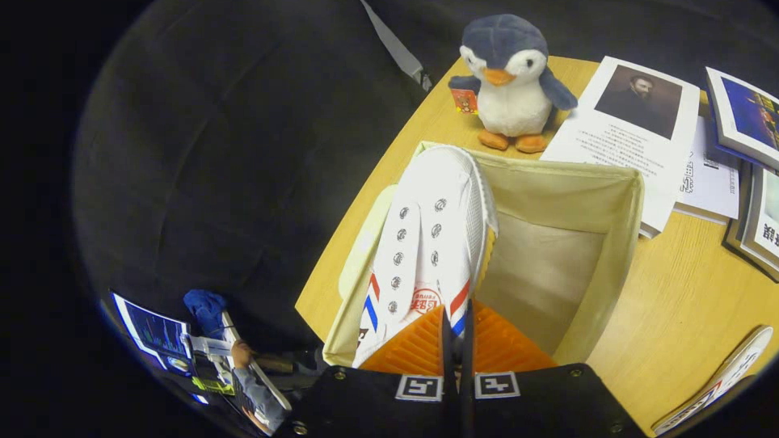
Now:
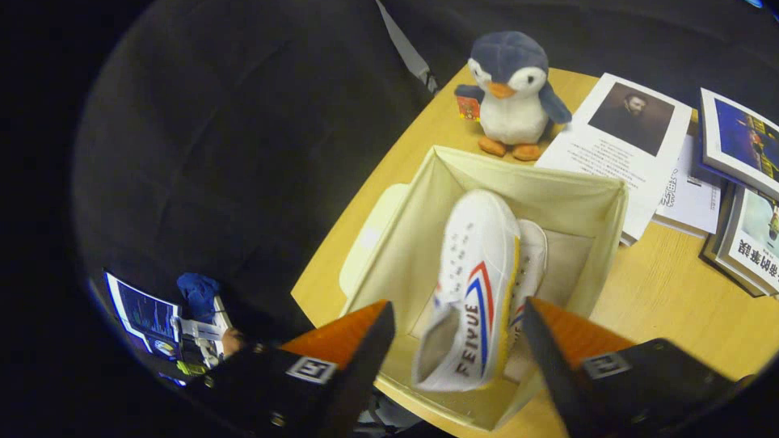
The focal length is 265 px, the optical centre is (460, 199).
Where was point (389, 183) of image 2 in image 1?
[384, 186]
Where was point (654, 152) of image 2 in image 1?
[667, 135]
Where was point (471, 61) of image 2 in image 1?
[463, 49]
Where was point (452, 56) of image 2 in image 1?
[445, 52]
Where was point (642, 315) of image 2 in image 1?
[667, 310]
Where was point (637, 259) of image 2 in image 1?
[659, 251]
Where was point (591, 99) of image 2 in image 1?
[594, 83]
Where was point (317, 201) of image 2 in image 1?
[317, 209]
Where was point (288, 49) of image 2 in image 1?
[274, 55]
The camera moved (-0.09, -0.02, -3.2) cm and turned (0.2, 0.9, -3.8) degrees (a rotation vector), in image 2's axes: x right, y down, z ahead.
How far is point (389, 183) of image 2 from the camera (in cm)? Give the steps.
Match in image 1: (384, 186)
Lens distortion: small
Corrected for the turn = (384, 186) rotated by (-0.2, -0.9, 3.8) degrees = (380, 182)
Disparity in x = 380 - 389 = -9 px, too small to triangulate
Estimated depth ≈ 50.2 cm
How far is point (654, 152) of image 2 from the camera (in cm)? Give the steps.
Match in image 1: (667, 135)
Lens distortion: too large to triangulate
Estimated depth ≈ 28.4 cm
